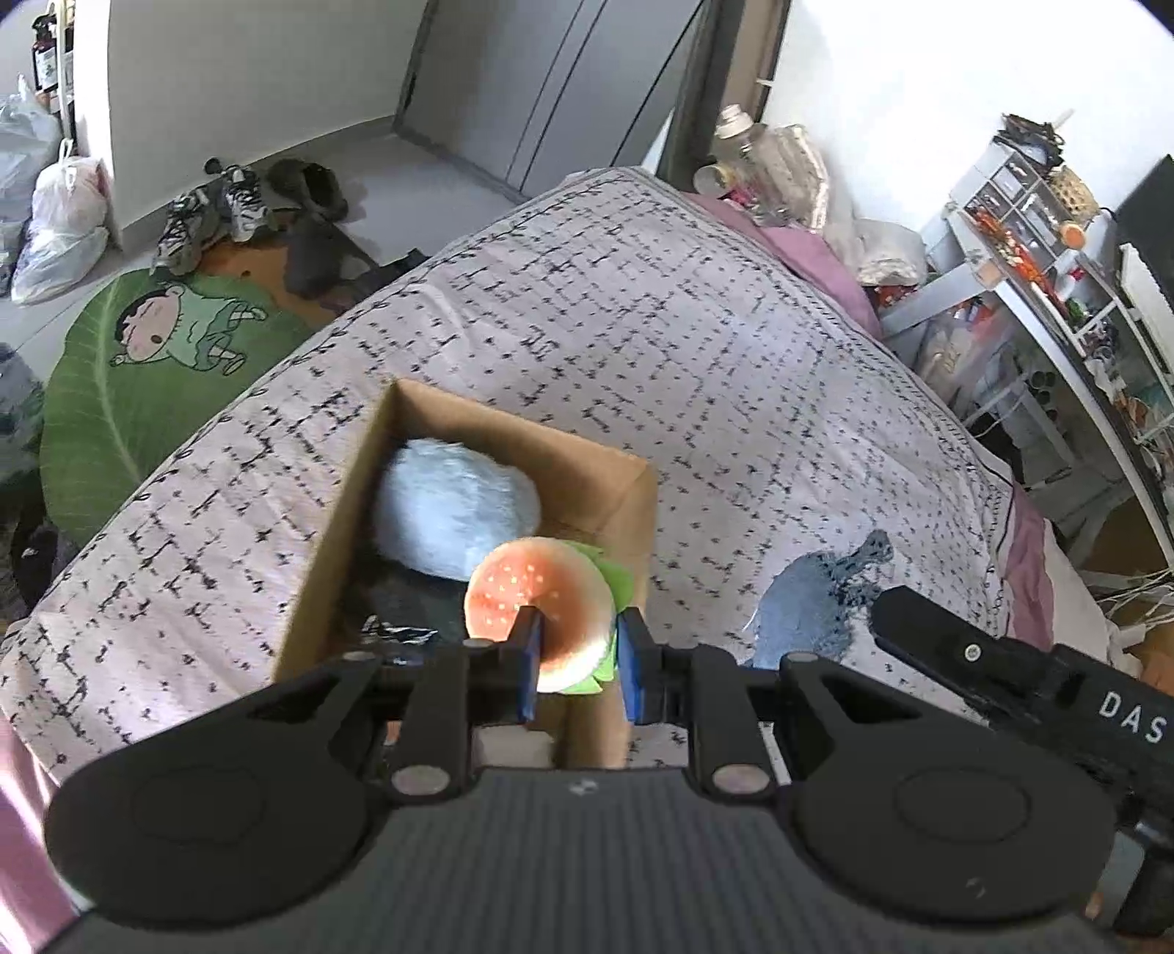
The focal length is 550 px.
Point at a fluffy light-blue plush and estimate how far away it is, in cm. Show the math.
Location: (450, 505)
Opposite edges: (430, 574), (479, 452)
Size in the image = √((479 - 430)² + (574 - 452)²) = 131 px
True size ≈ 6.3 cm
Depth = focal length × true size / size in the image = 550 × 6.3 / 131 = 26.5 cm
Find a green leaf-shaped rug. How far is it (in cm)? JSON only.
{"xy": [156, 356], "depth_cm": 73.3}
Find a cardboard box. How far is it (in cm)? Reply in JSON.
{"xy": [596, 492], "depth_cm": 32.0}
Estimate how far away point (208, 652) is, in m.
0.237
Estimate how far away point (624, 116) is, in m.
1.061
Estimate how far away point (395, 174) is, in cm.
122.3
